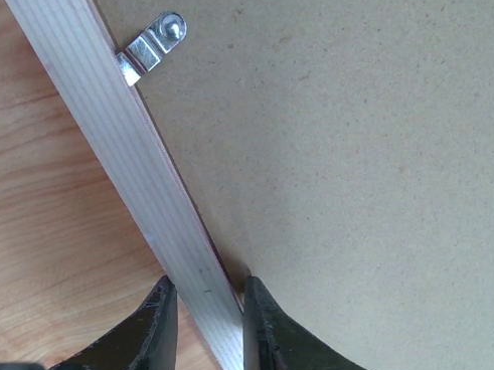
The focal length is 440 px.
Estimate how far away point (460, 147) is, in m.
0.142
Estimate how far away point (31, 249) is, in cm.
13.9
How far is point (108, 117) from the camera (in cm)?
11.2
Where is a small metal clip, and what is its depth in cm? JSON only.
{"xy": [154, 48], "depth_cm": 11.0}
